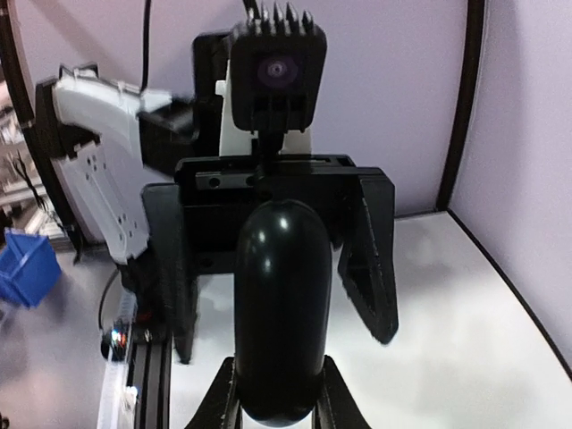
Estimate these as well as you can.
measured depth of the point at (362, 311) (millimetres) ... 145
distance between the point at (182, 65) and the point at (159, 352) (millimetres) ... 533
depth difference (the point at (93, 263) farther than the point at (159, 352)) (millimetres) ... 194
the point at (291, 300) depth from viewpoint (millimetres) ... 66
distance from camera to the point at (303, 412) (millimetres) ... 72
